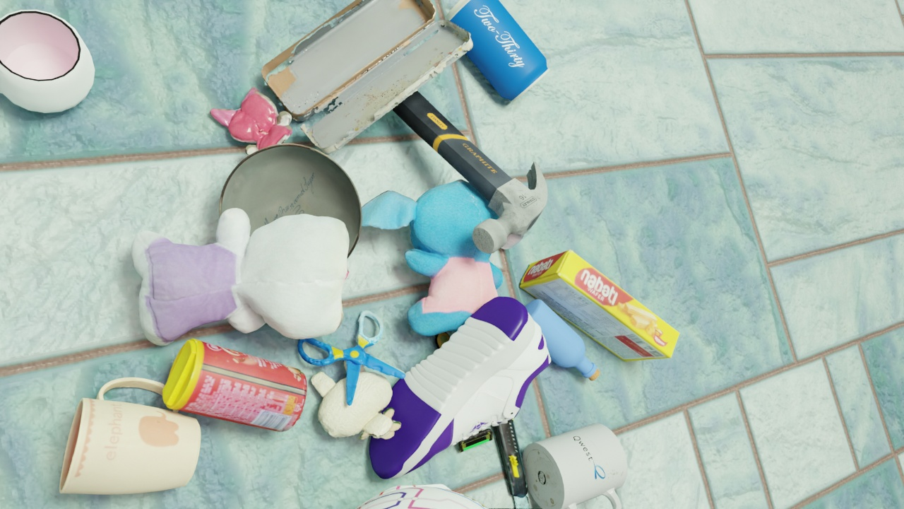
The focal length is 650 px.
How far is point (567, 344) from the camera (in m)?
0.82
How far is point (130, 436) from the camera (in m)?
0.56
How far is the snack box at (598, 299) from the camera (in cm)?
85.8
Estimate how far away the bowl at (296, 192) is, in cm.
70.9
